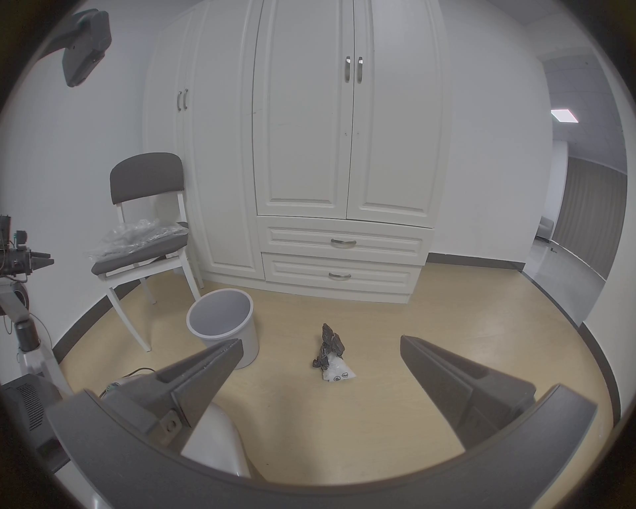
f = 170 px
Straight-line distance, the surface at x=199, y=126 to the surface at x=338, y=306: 112.5 cm.
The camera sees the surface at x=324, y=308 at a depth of 86.3 cm.
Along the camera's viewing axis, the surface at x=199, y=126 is 57.7 cm out.
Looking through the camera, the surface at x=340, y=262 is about 80.4 cm away.
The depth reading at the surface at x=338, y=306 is 88.0 cm.
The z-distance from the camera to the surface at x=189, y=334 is 63.6 cm.
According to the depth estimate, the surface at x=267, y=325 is 74.6 cm from the camera.
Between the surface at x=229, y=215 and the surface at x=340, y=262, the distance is 58.6 cm.
